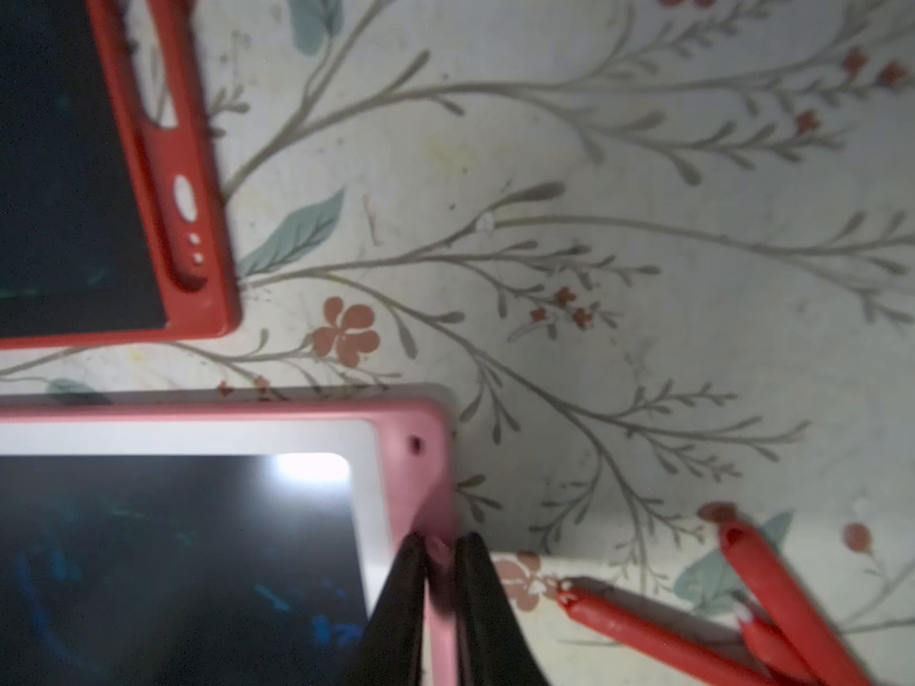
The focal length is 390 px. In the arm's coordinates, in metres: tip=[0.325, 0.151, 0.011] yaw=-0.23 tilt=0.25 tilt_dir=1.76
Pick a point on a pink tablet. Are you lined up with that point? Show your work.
Pink tablet: pixel (156, 544)
Spot straight below the gripper: (449, 556)
Offset right in the picture ≈ -0.080 m
Offset up in the picture ≈ -0.005 m (measured parallel to the ground, though from here the point appears above the landing spot)
Picture right, in the arm's axes = (cos(yaw), sin(yaw)) = (cos(-0.23), sin(-0.23)) = (0.974, -0.228)
Picture up, in the arm's axes = (-sin(yaw), cos(yaw)) = (0.228, 0.974)
Move = offset right × picture right + offset up × picture up = -0.080 × (0.974, -0.228) + (-0.005) × (0.228, 0.974) = (-0.079, 0.013) m
Target = tip + move = (0.325, 0.151) + (-0.079, 0.013) = (0.246, 0.164) m
Length of the move = √((-0.079)² + 0.013²) = 0.080 m
Lined up (within 0.02 m)? 0.080 ≥ 0.02, so no
